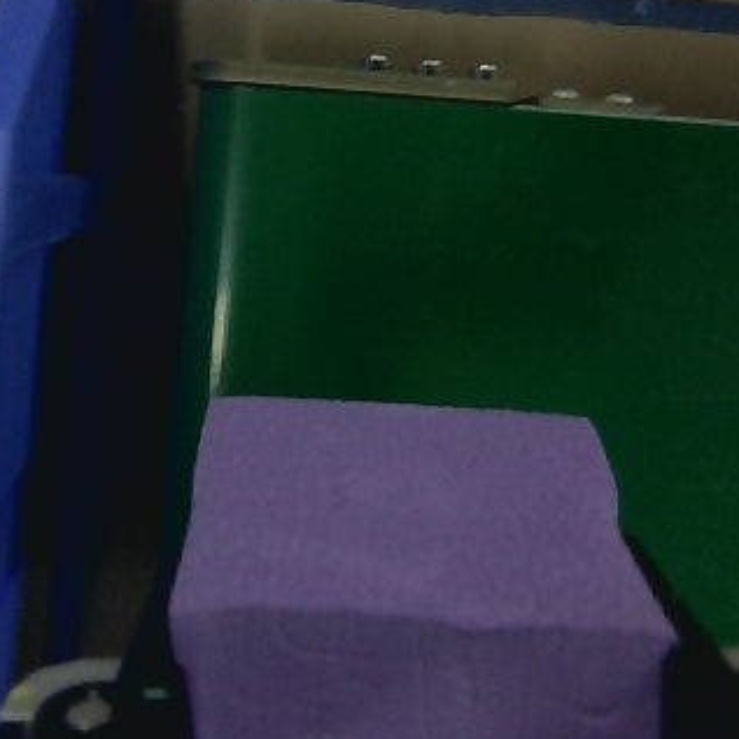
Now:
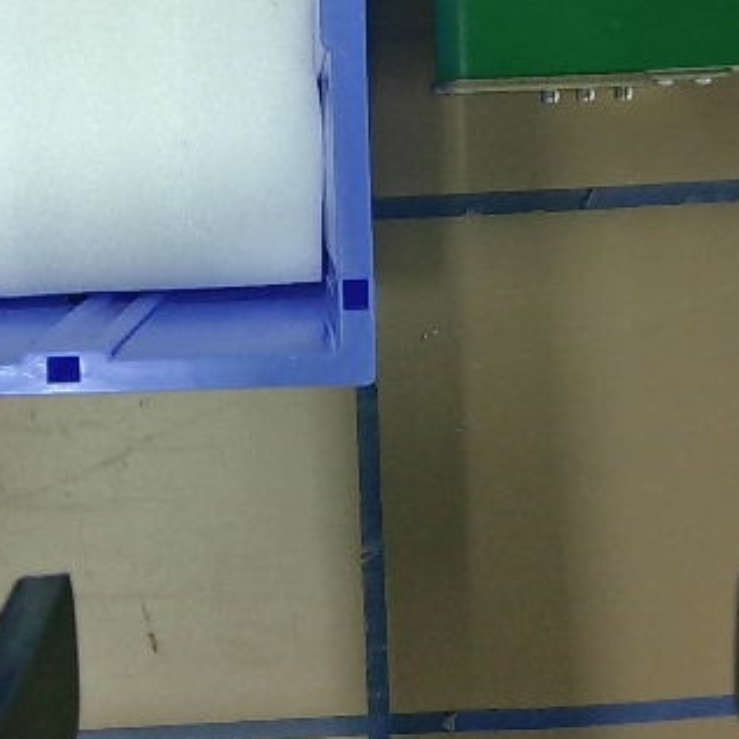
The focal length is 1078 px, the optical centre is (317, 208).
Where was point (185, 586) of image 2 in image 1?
out of view
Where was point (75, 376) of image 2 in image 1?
out of view
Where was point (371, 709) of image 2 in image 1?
out of view
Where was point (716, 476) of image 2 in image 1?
out of view
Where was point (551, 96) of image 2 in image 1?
hidden
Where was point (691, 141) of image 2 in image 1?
hidden
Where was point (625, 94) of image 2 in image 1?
hidden
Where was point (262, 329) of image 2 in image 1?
out of view
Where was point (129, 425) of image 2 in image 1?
out of view
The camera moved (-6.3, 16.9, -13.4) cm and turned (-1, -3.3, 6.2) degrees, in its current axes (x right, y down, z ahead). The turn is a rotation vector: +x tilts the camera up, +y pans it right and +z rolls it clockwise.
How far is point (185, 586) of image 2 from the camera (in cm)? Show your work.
Match in image 1: out of view, so can't triangulate
Estimated depth ≈ 54.6 cm
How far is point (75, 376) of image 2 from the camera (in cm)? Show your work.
Match in image 1: out of view, so can't triangulate
Estimated depth ≈ 37.5 cm
